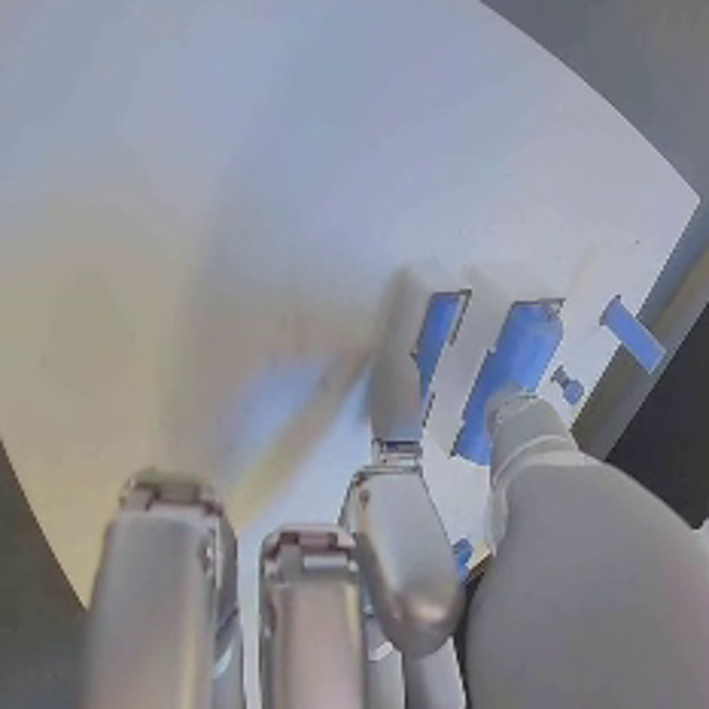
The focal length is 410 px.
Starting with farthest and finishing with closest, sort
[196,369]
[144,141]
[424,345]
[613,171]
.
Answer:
[613,171]
[424,345]
[196,369]
[144,141]

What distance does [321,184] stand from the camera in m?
0.099

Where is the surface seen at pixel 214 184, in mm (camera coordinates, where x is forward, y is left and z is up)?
(85, 30, 29)

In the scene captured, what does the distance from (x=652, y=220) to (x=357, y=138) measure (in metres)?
0.214

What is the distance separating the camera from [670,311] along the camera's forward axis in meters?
0.376

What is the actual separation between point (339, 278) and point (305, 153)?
0.031m

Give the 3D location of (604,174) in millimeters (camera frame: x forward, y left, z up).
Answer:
(158, -104, 70)

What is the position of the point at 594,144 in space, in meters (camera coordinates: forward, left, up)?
(0.143, -0.090, 0.074)

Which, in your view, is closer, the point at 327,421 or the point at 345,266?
the point at 345,266

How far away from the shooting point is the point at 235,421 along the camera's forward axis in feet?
0.391

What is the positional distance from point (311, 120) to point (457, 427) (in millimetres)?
113

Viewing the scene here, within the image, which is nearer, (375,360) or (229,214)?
(229,214)

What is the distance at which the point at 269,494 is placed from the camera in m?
0.144

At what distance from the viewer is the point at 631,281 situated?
0.238 metres

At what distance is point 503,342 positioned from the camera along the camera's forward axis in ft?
0.467

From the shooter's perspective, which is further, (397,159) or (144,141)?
(397,159)

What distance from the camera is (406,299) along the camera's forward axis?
128 millimetres

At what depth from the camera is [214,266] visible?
9.4 cm

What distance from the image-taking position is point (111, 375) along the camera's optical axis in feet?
0.296

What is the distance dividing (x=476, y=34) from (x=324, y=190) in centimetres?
5.1

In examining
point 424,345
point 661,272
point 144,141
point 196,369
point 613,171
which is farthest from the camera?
point 661,272

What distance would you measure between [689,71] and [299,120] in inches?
7.77

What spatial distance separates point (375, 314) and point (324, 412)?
32mm
